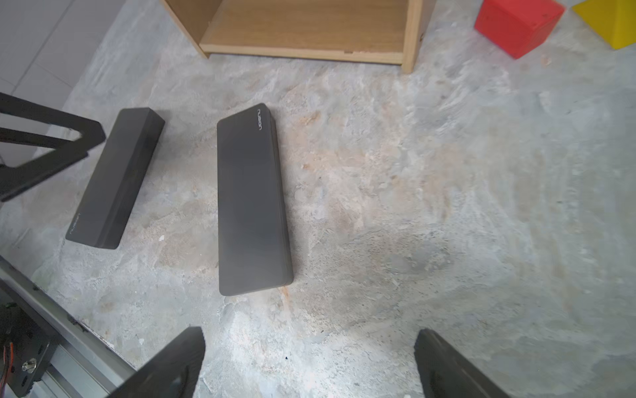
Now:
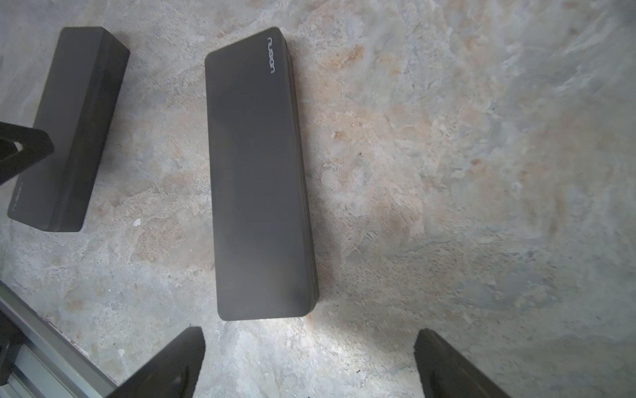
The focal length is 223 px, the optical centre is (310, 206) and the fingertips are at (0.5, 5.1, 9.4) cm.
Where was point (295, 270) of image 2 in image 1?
[274, 254]
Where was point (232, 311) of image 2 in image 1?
[229, 289]
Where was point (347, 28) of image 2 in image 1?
[310, 100]
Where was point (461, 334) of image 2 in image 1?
[392, 294]
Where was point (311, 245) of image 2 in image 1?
[287, 242]
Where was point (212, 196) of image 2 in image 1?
[218, 214]
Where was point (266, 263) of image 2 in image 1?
[254, 252]
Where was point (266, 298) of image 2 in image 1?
[256, 276]
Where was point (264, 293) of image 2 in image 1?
[253, 273]
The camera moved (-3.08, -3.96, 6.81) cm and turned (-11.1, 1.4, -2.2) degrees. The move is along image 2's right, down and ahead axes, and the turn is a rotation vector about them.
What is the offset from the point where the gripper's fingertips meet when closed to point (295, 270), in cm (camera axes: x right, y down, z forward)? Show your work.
Same point in image 1: (274, 254)
Lens distortion: small
Corrected for the turn = (274, 254) rotated by (11.1, -1.4, 2.2) degrees = (268, 209)
Shift in y = 209 - 270 = -61 px
Pixels from centre = 209 - 206 = 3 px
Depth = (focal length * move down - pixels from centre * move ahead) / shift = (223 * (-3.96) - 3 * 6.81) / (-61) = (-883.08 - 20.43) / (-61) = -903.51 / (-61) = 14.8 cm
Right of the camera ≈ -1.0 cm
Down from the camera ≈ 3.9 cm
From the fingertips = (right, down, depth) - fingertips = (-1.0, 3.9, 14.8) - (0.5, 5.1, 9.4) = (-1.5, -1.2, 5.4) cm
Would the fingertips close on that exact spot? no
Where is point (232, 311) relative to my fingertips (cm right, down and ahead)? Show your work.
Same point in image 1: (229, 289)
Lens distortion: small
Corrected for the turn = (229, 289) rotated by (11.1, -1.4, 2.2) degrees = (225, 240)
Shift in y = 240 - 311 = -71 px
Pixels from centre = 240 - 206 = 34 px
Depth = (focal length * move down - pixels from centre * move ahead) / shift = (223 * (-3.96) - 34 * 6.81) / (-71) = (-883.08 - 231.54) / (-71) = -1114.62 / (-71) = 15.7 cm
Right of the camera ≈ -5.5 cm
Down from the camera ≈ 6.9 cm
From the fingertips = (right, down, depth) - fingertips = (-5.5, 6.9, 15.7) - (0.5, 5.1, 9.4) = (-6.0, 1.8, 6.3) cm
Would the fingertips close on that exact spot? no
